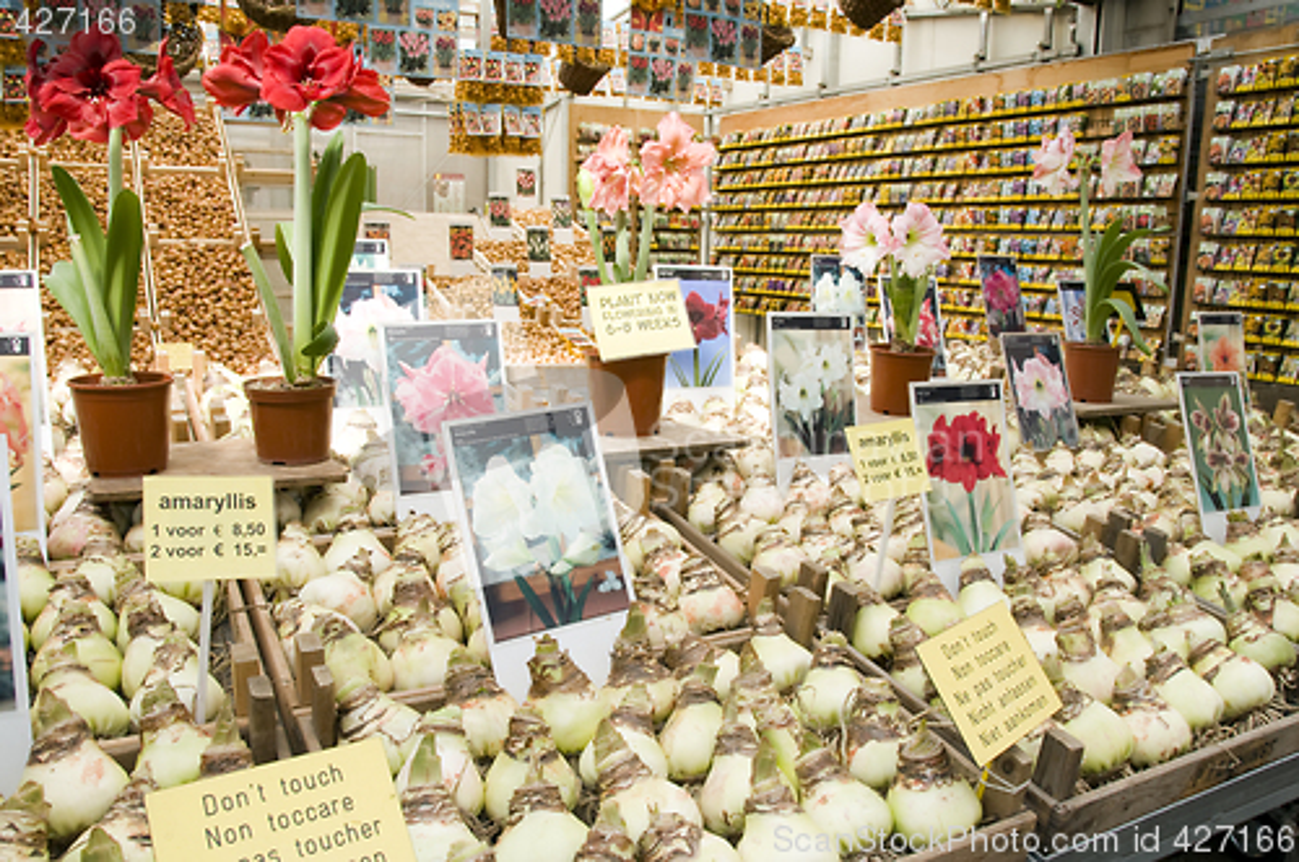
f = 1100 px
Based on the photo, the length of the flower photo card at (539, 536) is estimated at 0.3 meters.
The physical width of the plant label stake at (209, 541) comes out to 0.1 meters.
The longest side of the plant label stake at (209, 541) is approximately 0.2 meters.
